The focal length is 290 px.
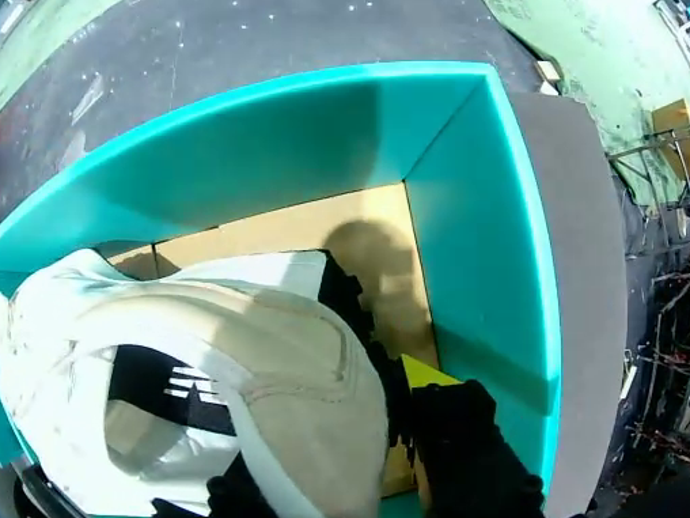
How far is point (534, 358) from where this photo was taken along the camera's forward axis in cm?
8.6

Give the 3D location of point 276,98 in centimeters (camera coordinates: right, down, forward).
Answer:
(-2.2, -4.9, 7.7)

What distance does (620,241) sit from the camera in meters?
0.225

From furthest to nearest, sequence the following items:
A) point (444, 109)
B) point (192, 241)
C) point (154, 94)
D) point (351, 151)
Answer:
point (154, 94) > point (192, 241) > point (351, 151) > point (444, 109)

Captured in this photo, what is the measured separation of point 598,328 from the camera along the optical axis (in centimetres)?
22.2

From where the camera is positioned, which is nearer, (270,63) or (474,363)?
(474,363)

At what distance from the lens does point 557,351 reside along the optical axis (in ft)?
0.256

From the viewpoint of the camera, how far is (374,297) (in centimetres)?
20.9

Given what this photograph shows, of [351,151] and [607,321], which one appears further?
[607,321]

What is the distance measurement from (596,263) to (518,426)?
9.42 inches

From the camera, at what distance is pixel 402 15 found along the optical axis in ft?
3.341

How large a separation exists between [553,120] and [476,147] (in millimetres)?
233

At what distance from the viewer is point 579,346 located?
8.71 inches

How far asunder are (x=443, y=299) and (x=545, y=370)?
9.9 cm

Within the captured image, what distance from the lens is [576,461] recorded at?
0.730 ft

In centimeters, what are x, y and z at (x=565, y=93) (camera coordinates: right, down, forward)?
(114.9, -89.3, 100.5)

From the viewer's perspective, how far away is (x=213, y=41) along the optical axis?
0.944 metres

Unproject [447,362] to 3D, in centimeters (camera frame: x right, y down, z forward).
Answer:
(7.4, 7.7, 19.3)

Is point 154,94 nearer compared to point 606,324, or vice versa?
point 606,324

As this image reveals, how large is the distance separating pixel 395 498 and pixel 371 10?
1.648 m

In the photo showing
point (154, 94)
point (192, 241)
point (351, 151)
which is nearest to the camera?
point (351, 151)

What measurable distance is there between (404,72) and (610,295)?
33.7 cm

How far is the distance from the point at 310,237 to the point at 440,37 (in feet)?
4.607
